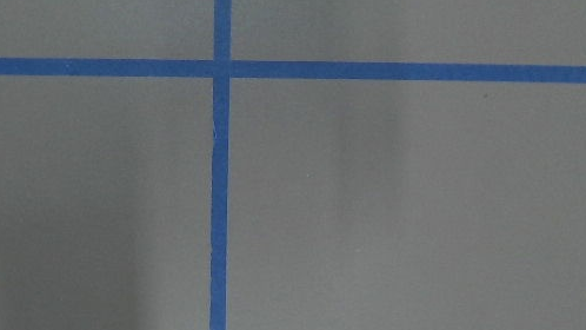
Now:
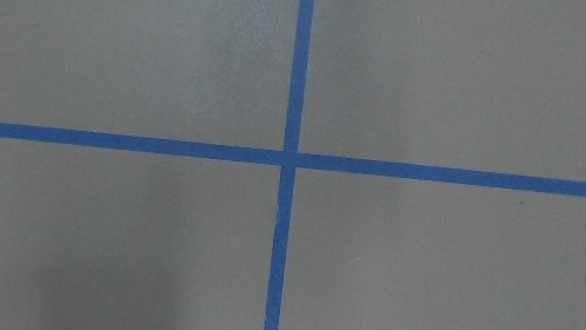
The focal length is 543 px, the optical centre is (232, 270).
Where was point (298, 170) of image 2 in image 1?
[232, 80]
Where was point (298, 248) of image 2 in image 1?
[240, 169]
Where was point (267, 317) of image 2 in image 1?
[213, 249]
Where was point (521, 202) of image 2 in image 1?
[485, 95]
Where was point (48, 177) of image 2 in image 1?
out of view
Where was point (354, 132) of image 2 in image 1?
[292, 31]
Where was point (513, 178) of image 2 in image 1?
[474, 69]
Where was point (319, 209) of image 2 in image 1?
[260, 123]
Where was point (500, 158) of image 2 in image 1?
[459, 47]
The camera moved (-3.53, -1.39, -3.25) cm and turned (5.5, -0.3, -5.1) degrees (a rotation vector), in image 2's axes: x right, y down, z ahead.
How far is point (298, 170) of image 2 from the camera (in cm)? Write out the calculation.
In image 1: (232, 80)
Lens distortion: small
Corrected for the turn = (232, 80) rotated by (-5.5, 0.3, 5.1) degrees = (249, 138)
Shift in x = 249 - 298 = -49 px
Pixels from centre = 249 - 232 = 17 px
Depth = (focal length * move right - pixels from centre * move ahead) / shift = (543 * (-3.53) - 17 * (-3.25)) / (-49) = (-1916.79 - (-55.25)) / (-49) = -1861.54 / (-49) = 38.0 cm
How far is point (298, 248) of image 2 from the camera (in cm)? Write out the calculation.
In image 1: (240, 169)
Lens distortion: small
Corrected for the turn = (240, 169) rotated by (-5.5, 0.3, 5.1) degrees = (249, 223)
Shift in x = 249 - 298 = -49 px
Pixels from centre = 249 - 232 = 17 px
Depth = (focal length * move right - pixels from centre * move ahead) / shift = (543 * (-3.53) - 17 * (-3.25)) / (-49) = (-1916.79 - (-55.25)) / (-49) = -1861.54 / (-49) = 38.0 cm
